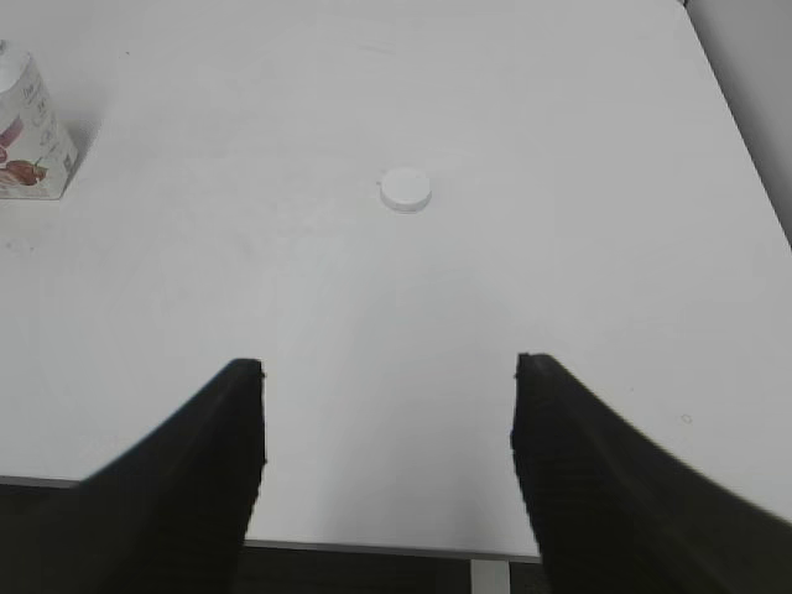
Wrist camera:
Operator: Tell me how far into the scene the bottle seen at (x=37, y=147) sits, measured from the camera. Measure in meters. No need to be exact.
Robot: Its depth is about 0.41 meters.
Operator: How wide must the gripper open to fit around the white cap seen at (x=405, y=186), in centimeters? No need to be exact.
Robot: The white cap seen at (x=405, y=186): about 4 centimeters.
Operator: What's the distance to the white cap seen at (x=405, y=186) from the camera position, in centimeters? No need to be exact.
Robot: The camera is 47 centimeters from the white cap seen at (x=405, y=186).
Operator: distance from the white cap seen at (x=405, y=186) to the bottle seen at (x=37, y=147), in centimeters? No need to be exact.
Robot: I'd say 26 centimeters.
